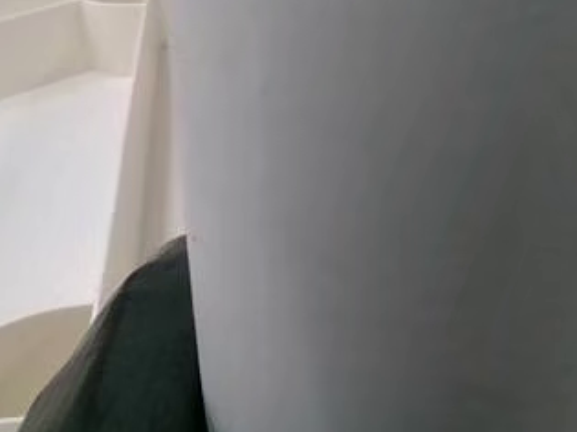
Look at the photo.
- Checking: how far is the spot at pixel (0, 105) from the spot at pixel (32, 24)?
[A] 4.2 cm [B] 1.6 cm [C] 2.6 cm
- A
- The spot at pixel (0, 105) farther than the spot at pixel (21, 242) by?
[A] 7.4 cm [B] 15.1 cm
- A
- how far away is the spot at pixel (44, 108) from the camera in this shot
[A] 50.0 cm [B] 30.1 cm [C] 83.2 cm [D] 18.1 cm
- B
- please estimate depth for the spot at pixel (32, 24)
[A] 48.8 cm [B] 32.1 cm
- B
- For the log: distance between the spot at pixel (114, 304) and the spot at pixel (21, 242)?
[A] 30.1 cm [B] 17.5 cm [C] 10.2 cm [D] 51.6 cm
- B
